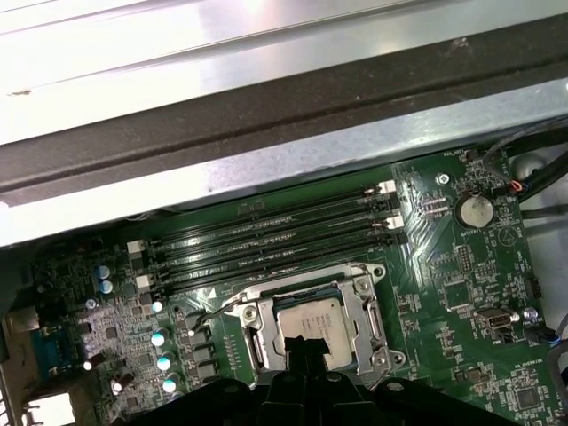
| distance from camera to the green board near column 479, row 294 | 0.22 m |
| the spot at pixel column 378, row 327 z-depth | 0.21 m |
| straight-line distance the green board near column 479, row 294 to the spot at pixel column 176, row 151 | 0.22 m |
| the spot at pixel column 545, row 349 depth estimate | 0.22 m |
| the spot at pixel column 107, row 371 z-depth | 0.22 m |
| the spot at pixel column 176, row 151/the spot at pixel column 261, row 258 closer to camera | the spot at pixel column 176, row 151 |
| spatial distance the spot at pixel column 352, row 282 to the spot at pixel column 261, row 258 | 0.06 m |
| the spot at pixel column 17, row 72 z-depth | 0.23 m |
